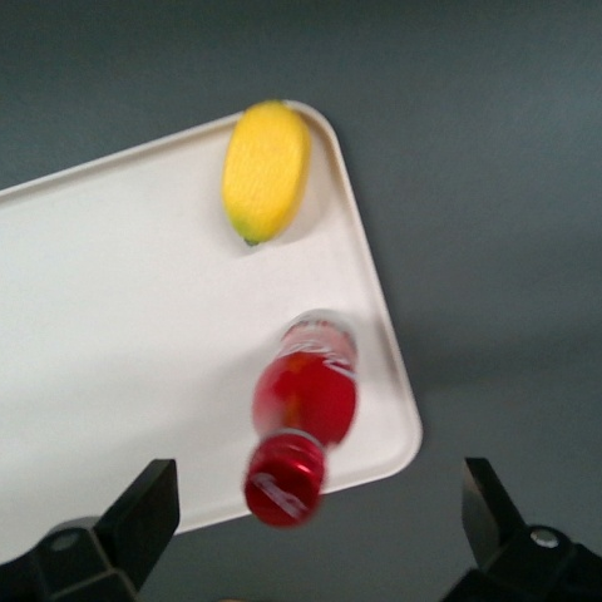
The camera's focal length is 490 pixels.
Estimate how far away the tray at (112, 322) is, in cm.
34.9
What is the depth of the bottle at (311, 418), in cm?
23.5
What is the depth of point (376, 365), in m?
0.343
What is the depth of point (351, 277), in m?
0.332
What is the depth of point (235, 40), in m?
0.309
